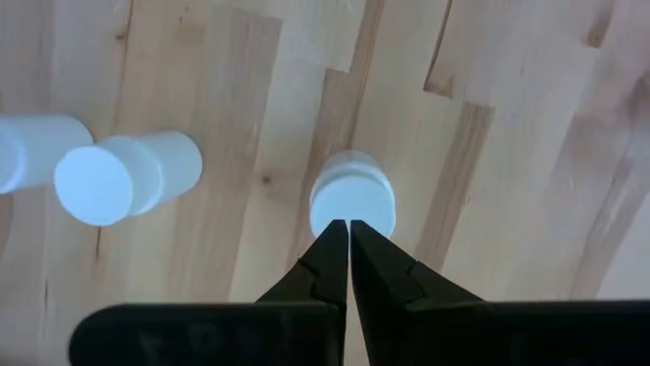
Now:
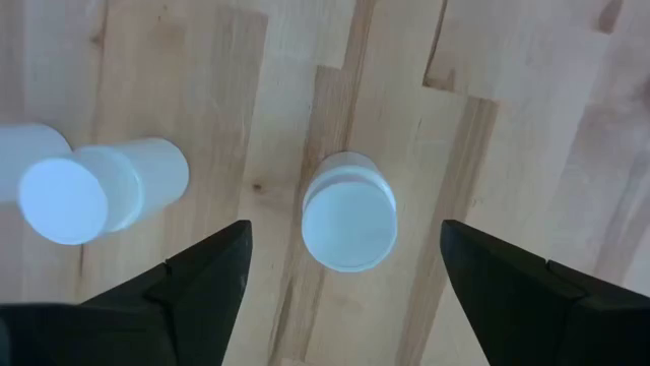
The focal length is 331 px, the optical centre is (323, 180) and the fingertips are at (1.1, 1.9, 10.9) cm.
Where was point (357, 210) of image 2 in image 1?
[360, 202]
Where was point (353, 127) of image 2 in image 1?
[358, 127]
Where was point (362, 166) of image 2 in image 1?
[365, 163]
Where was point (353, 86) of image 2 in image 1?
[359, 89]
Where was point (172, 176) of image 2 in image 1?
[187, 167]
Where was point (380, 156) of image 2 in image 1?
[382, 154]
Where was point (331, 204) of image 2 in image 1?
[337, 197]
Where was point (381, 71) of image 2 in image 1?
[385, 75]
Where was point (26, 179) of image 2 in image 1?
[64, 166]
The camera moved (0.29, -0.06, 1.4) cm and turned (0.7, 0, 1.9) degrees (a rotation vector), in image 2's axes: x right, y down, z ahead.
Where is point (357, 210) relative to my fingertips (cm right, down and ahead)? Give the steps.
In image 1: (360, 202)
Lens distortion: small
Corrected for the turn = (360, 202) rotated by (-0.7, 0, -1.9) degrees = (361, 205)
Disparity in y = 205 − 210 = -5 px, too small to triangulate
Depth by eye ≈ 11.8 cm
Right of the camera = (x − centre x) × depth / focal length = (357 − 323) × 11.8 / 331 = 1.2 cm
Down from the camera = (y − centre y) × depth / focal length = (210 − 180) × 11.8 / 331 = 1.1 cm
From the fingertips = (right, down, depth) − fingertips = (1.2, 1.1, 11.8) − (1.1, 1.9, 10.9) = (0.1, -0.8, 0.9) cm
Would closing now pinch that exact spot? maybe
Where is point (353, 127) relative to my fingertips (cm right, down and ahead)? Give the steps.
In image 1: (358, 127)
Lens distortion: small
Corrected for the turn = (358, 127) rotated by (-0.7, 0, -1.9) degrees = (356, 130)
Disparity in x = 356 − 353 = 3 px, too small to triangulate
Depth by eye ≈ 18.5 cm
Right of the camera = (x − centre x) × depth / focal length = (353 − 323) × 18.5 / 331 = 1.7 cm
Down from the camera = (y − centre y) × depth / focal length = (127 − 180) × 18.5 / 331 = -3.0 cm
From the fingertips = (right, down, depth) − fingertips = (1.7, -3.0, 18.5) − (1.1, 1.9, 10.9) = (0.6, -4.9, 7.6) cm
Would closing now pinch that exact spot? no
